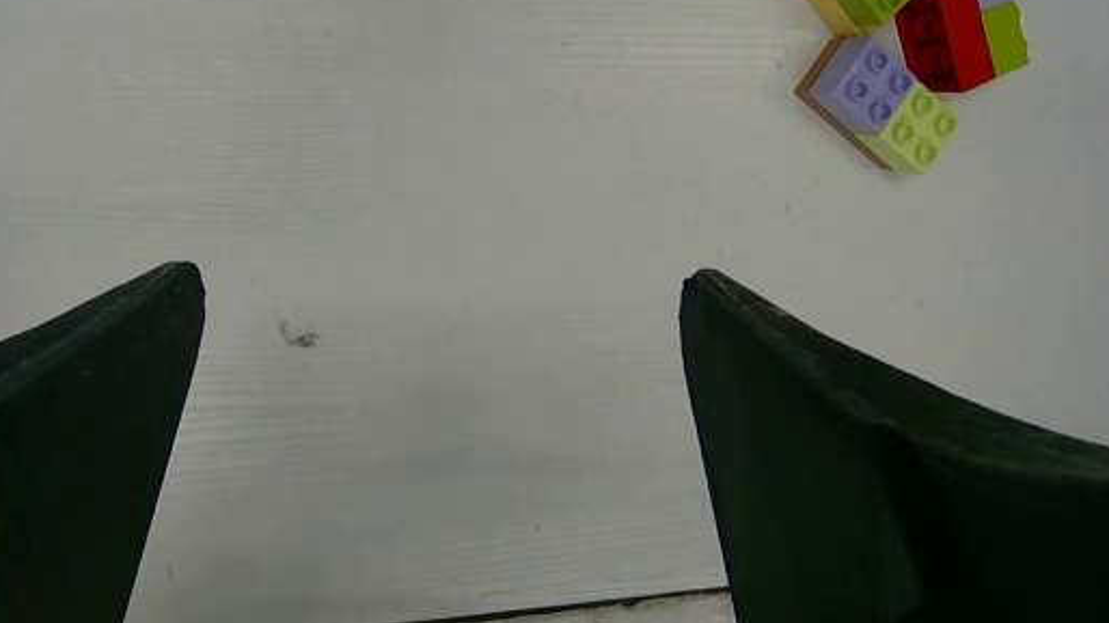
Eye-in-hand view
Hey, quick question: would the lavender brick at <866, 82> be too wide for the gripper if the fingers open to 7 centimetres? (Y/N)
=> N.
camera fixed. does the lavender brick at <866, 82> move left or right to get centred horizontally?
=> Left.
